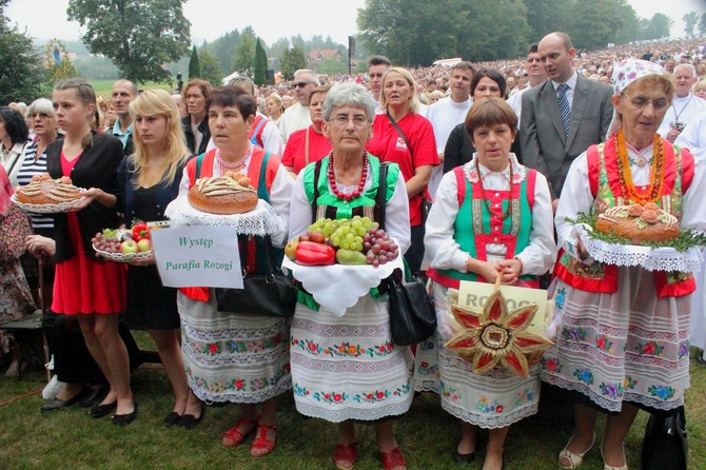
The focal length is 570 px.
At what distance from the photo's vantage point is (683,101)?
705 centimetres

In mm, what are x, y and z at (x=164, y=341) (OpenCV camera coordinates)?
(-1396, 794, 4215)

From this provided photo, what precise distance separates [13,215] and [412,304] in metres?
3.84

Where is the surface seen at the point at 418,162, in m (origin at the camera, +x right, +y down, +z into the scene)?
(0.55, -0.60, 4.73)

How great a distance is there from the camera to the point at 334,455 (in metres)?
3.71

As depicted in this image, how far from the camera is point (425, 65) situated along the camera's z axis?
259 feet

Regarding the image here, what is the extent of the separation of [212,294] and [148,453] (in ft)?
4.33

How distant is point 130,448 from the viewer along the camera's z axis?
400 centimetres

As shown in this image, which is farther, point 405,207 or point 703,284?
point 703,284

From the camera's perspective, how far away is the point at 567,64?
4.58 meters

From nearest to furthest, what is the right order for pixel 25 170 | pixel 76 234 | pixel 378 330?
pixel 378 330 < pixel 76 234 < pixel 25 170

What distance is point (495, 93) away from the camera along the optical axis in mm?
5008

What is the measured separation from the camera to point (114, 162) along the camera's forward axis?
4164 millimetres

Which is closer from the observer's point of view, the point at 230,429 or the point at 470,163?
the point at 470,163

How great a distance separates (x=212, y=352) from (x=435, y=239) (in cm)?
157

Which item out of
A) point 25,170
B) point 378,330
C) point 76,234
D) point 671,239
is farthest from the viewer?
point 25,170

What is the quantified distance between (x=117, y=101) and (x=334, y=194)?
340cm

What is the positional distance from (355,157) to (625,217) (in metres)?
1.51

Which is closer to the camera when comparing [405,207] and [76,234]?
[405,207]

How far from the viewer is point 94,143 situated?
416 centimetres

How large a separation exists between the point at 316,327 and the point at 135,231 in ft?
4.31

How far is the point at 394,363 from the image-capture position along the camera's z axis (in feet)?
11.0

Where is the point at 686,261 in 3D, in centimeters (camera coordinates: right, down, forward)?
(162, 13, 275)
